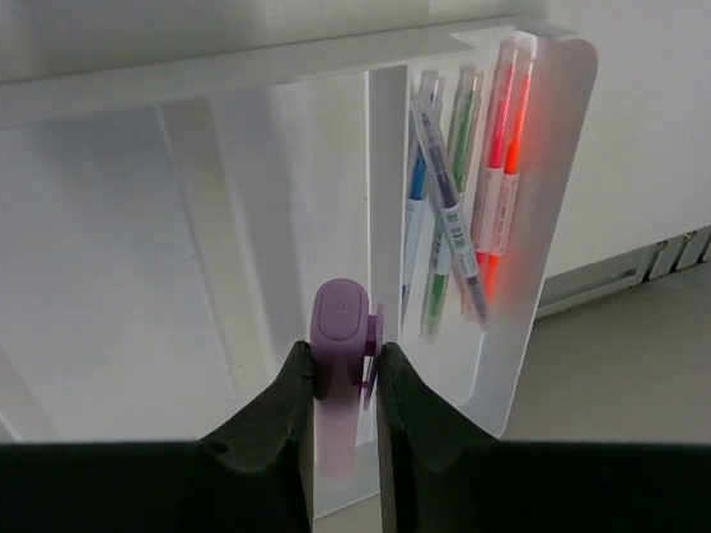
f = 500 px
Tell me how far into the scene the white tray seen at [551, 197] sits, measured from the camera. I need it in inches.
9.1
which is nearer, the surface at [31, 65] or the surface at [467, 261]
surface at [31, 65]
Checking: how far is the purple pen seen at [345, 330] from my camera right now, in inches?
5.0
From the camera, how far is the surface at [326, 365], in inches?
5.1
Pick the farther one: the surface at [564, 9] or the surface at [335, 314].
surface at [564, 9]
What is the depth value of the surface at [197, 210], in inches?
7.8
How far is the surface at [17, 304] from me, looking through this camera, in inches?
7.5
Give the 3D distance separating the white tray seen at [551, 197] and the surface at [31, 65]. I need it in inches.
8.1
